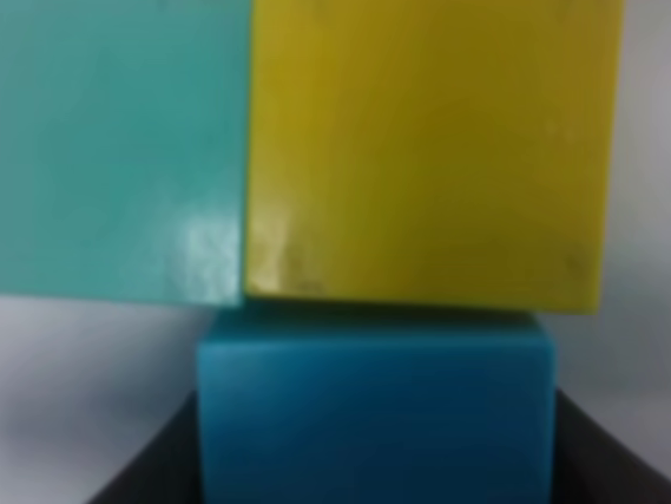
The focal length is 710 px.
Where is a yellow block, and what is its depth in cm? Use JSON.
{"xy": [431, 115], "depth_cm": 7.2}
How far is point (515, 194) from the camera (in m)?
0.072
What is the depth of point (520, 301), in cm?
7.3
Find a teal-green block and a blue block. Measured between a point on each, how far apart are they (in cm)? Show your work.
Teal-green block: pixel (102, 115), depth ≈ 7.5 cm
Blue block: pixel (372, 411), depth ≈ 8.1 cm
Difference across the image ≈ 4.3 cm
Depth difference = 8.1 − 7.5 = 0.6 cm
Straight-line distance = √(difference across the image² + depth difference²) = √(4.3² + 0.6²) = 4.3 cm
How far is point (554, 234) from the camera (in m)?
0.072
